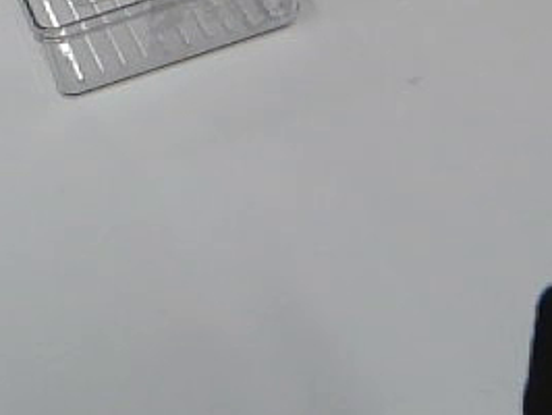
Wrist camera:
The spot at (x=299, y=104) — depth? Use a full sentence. The picture puts the spot at (x=299, y=104) at a depth of 0.469 m.
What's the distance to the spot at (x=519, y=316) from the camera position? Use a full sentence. The spot at (x=519, y=316) appears at a camera distance of 0.411 m.
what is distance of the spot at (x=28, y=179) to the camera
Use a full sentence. As far as I can tell, the spot at (x=28, y=179) is 0.440 m from the camera.
